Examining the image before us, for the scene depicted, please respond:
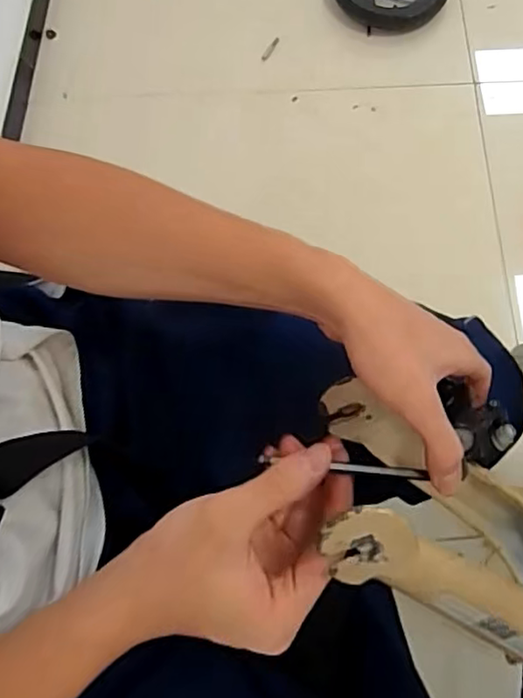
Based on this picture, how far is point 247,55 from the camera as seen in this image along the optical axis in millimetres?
1100

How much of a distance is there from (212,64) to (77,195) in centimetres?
93.0

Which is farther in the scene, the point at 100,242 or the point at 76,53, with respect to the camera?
the point at 76,53

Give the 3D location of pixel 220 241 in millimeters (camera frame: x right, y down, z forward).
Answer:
(-24, -66, 344)

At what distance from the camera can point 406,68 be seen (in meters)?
1.040

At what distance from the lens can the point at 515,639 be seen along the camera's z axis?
0.362 metres

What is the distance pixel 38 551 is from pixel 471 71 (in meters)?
1.049

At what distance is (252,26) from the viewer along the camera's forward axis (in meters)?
1.100

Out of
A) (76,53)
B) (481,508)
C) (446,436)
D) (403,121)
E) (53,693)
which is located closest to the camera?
(446,436)

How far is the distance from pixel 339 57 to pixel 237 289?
916 millimetres

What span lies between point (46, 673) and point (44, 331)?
0.656ft

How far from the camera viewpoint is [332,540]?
1.044 feet

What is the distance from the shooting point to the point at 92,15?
119.7cm

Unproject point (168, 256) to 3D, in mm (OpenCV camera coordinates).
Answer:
(-54, -58, 350)

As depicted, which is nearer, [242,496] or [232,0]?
[242,496]

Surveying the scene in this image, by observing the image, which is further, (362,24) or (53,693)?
(362,24)

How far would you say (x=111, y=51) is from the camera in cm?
118.0

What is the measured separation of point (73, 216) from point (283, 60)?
0.911 m

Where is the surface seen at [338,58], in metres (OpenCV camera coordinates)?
(0.147, -0.600, 1.061)

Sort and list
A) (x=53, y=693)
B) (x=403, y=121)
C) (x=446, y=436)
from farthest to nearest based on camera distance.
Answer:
(x=403, y=121) → (x=53, y=693) → (x=446, y=436)

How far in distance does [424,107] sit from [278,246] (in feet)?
2.827

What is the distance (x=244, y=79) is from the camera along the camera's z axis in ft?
3.618

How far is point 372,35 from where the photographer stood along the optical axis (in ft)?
3.463
